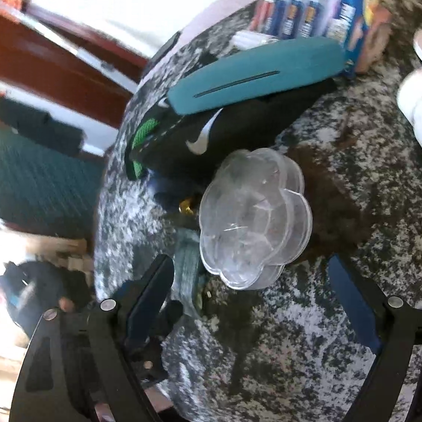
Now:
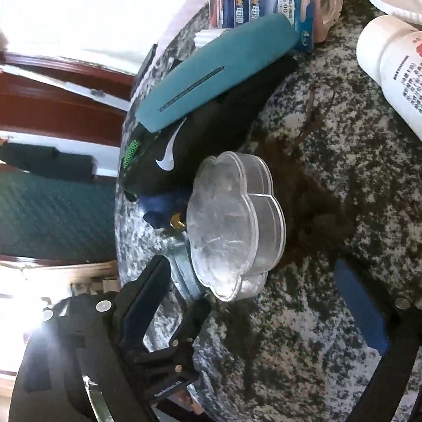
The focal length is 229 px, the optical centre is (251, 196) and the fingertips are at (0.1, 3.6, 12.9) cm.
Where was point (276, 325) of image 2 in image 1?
[281, 319]
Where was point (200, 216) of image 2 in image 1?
[220, 204]
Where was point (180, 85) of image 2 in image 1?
[225, 78]
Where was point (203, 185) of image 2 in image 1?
[229, 175]
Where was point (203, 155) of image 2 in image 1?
[233, 147]
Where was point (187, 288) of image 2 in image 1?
[182, 277]
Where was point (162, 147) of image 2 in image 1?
[192, 131]
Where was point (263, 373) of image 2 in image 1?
[256, 367]
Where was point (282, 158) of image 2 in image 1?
[311, 165]
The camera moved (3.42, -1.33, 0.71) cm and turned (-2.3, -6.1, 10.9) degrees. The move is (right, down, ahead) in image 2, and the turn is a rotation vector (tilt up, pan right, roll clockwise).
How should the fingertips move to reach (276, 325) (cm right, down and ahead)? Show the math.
Same point in image 1: (281, 319)
Lens distortion: significant, but it mostly cancels in the depth
Without the rotation = (281, 319) rotated by (2.3, 6.1, -10.9) degrees = (327, 300)
Parallax in x = 327 - 276 = 51 px
Pixels from centre = 327 - 251 = 76 px
Depth = (focal length * move right - pixels from centre * move ahead) / parallax = (229 * 3.42 - 76 * 0.71) / 51 = (783.18 - 53.96) / 51 = 729.22 / 51 = 14.3 cm
Right of the camera ≈ 1.8 cm
Down from the camera ≈ 9.2 cm
Offset = (right, down, depth) - fingertips = (1.8, 9.2, 14.3) - (0.1, 3.6, 12.9) = (1.7, 5.6, 1.4) cm
Is that point where the fingertips would close? no
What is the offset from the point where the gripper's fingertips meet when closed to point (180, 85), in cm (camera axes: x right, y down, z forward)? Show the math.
Same point in image 1: (225, 78)
Lens distortion: too large to triangulate
Depth ≈ 15.5 cm
Right of the camera ≈ -5.5 cm
Down from the camera ≈ -8.5 cm
Offset = (right, down, depth) - fingertips = (-5.5, -8.5, 15.5) - (0.1, 3.6, 12.9) = (-5.6, -12.1, 2.6) cm
Is that point where the fingertips would close? no
